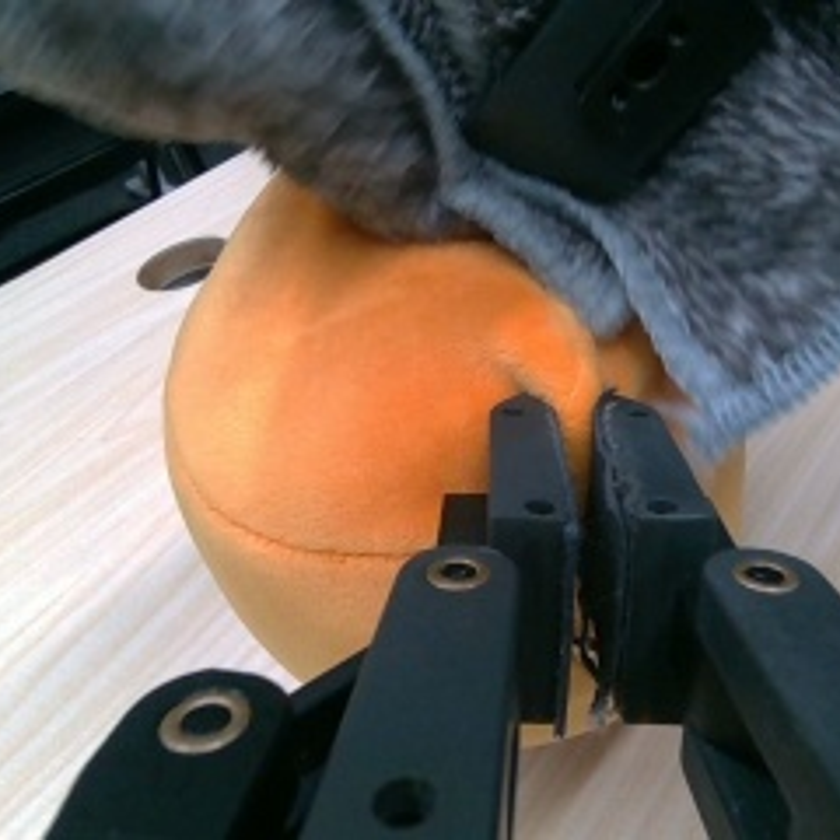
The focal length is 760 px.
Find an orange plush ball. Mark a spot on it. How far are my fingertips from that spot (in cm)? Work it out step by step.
Where the fingertips would meet: at (569, 470), depth ≈ 11.4 cm
Orange plush ball: at (358, 474), depth ≈ 9.9 cm
Ahead = object depth - fingertip depth = 9.9 - 11.4 = -1.5 cm
Right of the fingertips ≈ -2.8 cm
Down from the fingertips ≈ 0.0 cm
Distance = sqrt(ahead^2 + right^2 + down^2) = sqrt((-1.5)^2 + (-2.8)^2 + 0.0^2) = 3.2 cm
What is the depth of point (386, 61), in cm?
10.5
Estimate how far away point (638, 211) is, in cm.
10.8
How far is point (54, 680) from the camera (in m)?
0.22
